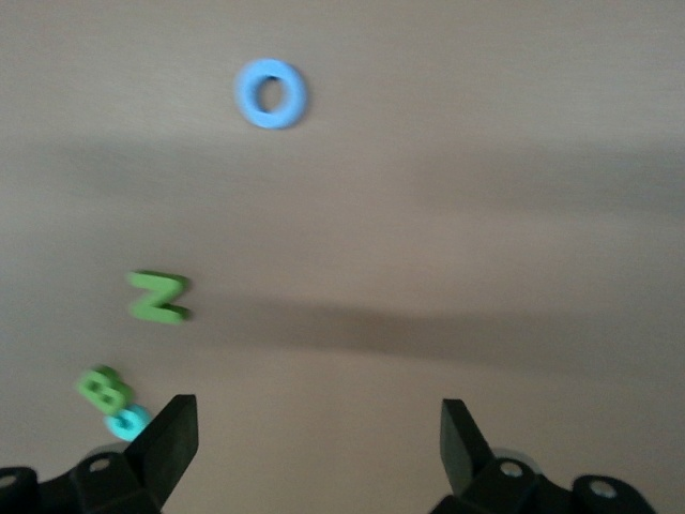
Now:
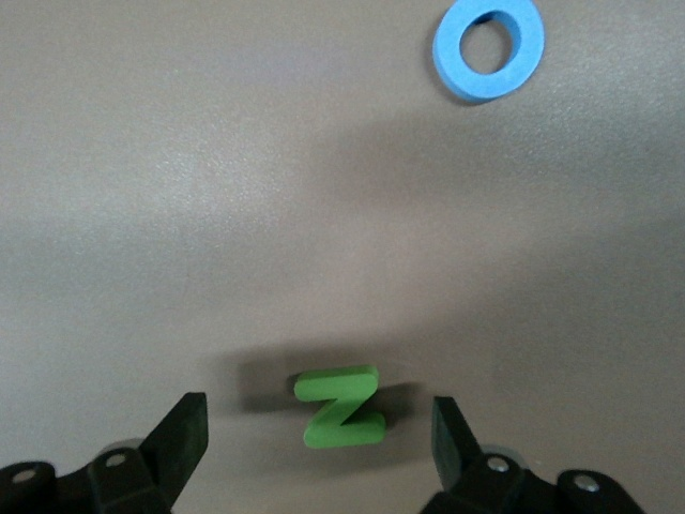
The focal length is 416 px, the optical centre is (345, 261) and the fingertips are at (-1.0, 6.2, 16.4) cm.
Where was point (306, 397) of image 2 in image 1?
[133, 284]
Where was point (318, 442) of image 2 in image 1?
[137, 314]
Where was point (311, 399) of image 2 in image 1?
[137, 286]
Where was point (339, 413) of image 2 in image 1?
[153, 299]
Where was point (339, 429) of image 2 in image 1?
[153, 310]
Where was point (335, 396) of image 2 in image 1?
[154, 289]
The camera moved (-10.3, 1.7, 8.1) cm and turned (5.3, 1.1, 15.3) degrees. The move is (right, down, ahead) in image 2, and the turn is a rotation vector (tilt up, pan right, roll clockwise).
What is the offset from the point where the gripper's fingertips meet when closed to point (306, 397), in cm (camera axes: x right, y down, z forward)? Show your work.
Match in image 1: (133, 284)
Lens distortion: small
Corrected for the turn = (133, 284) rotated by (-5.3, -1.1, -15.3) degrees = (139, 381)
Shift in x = 139 - 306 = -167 px
Pixels from centre = 139 - 345 = -206 px
Depth = (focal length * move right - pixels from centre * move ahead) / shift = (416 * (-10.3) - (-206) * 8.1) / (-167) = (-4284.8 - (-1668.6)) / (-167) = -2616.2 / (-167) = 15.7 cm
Right of the camera = (x - centre x) * depth / focal length = (306 - 345) * 15.7 / 416 = -1.5 cm
Down from the camera = (y - centre y) * depth / focal length = (397 - 261) * 15.7 / 416 = 5.1 cm
Offset = (right, down, depth) - fingertips = (-1.5, 5.1, 15.7) - (-1.0, 6.2, 16.4) = (-0.5, -1.1, -0.7) cm
Is that point where the fingertips would close? maybe
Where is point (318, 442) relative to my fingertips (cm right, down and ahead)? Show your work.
Match in image 1: (137, 314)
Lens distortion: small
Corrected for the turn = (137, 314) rotated by (-5.3, -1.1, -15.3) degrees = (150, 410)
Shift in x = 150 - 318 = -168 px
Pixels from centre = 150 - 345 = -195 px
Depth = (focal length * move right - pixels from centre * move ahead) / shift = (416 * (-10.3) - (-195) * 8.1) / (-168) = (-4284.8 - (-1579.5)) / (-168) = -2705.3 / (-168) = 16.1 cm
Right of the camera = (x - centre x) * depth / focal length = (318 - 345) * 16.1 / 416 = -1.0 cm
Down from the camera = (y - centre y) * depth / focal length = (442 - 261) * 16.1 / 416 = 7.0 cm
Offset = (right, down, depth) - fingertips = (-1.0, 7.0, 16.1) - (-1.0, 6.2, 16.4) = (0.0, 0.8, -0.3) cm
Is that point where the fingertips would close? yes
